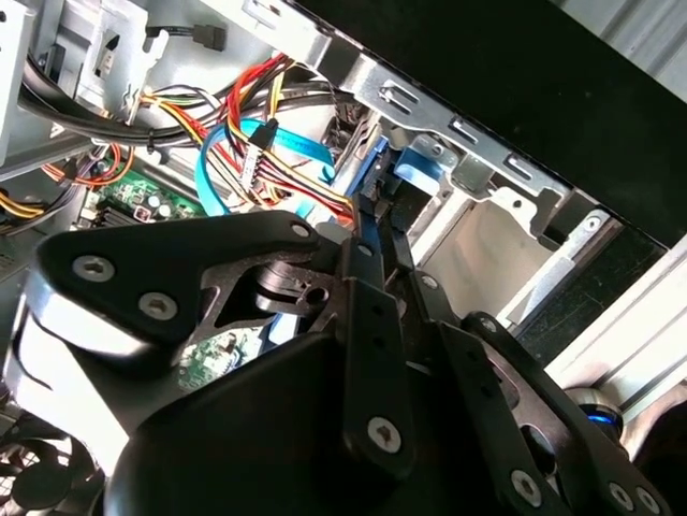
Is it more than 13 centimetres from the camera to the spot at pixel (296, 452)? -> no
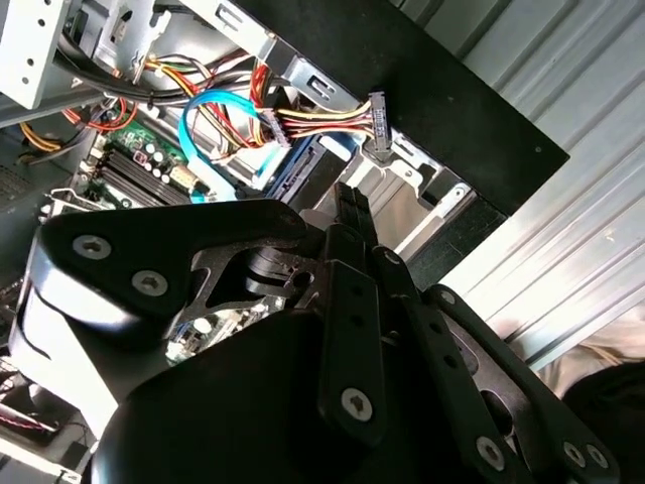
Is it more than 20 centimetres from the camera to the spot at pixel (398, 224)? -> yes
